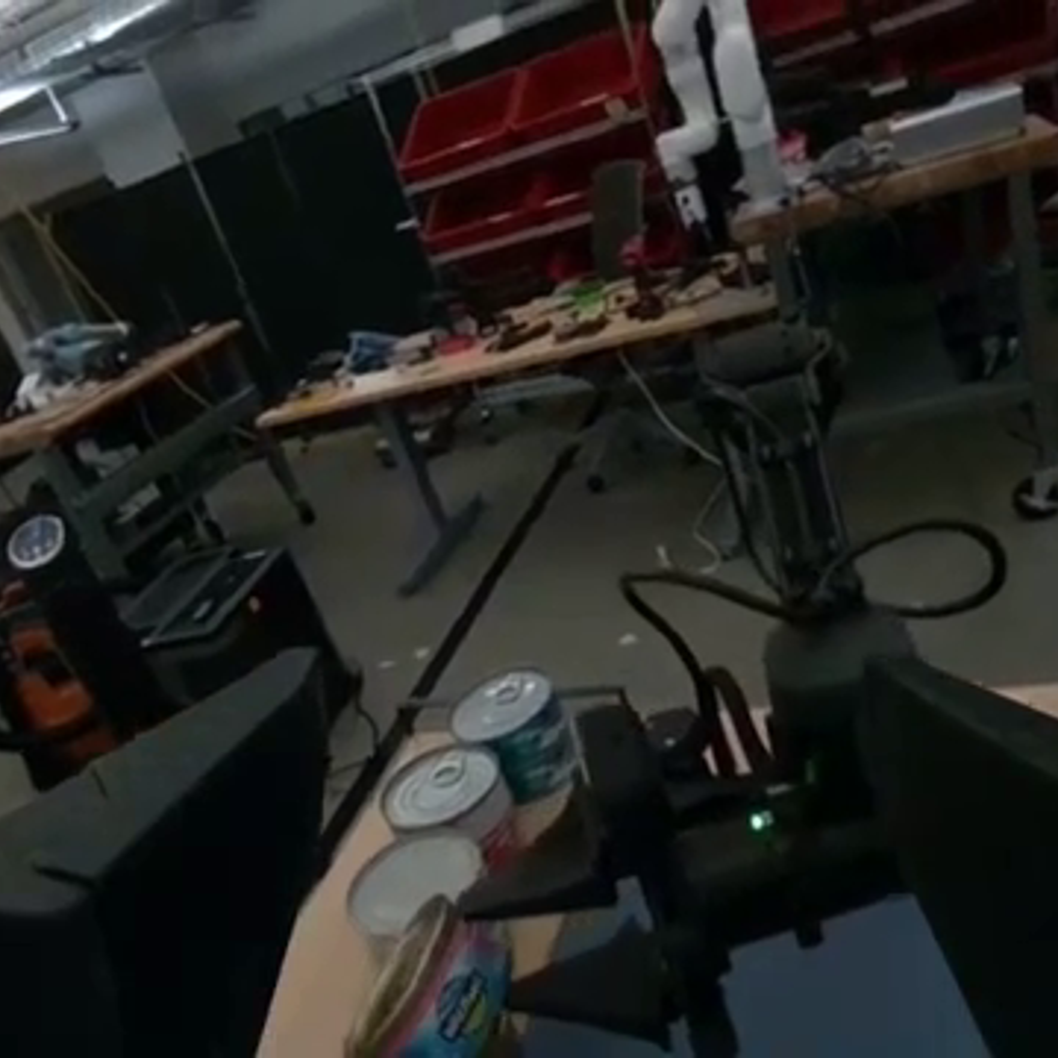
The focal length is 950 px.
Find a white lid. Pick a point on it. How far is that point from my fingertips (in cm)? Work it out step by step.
Where the fingertips would meet: at (605, 703), depth ~ 11.0 cm
White lid: at (430, 865), depth ~ 57.2 cm
Ahead = object depth - fingertip depth = 57.2 - 11.0 = 46.2 cm
Right of the fingertips ~ -6.2 cm
Down from the fingertips ~ 17.9 cm
Total distance = sqrt(ahead**2 + right**2 + down**2) = sqrt(46.2**2 + (-6.2)**2 + 17.9**2) = 49.9 cm
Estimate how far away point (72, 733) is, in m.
2.873
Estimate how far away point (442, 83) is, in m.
4.362
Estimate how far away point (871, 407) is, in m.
2.846
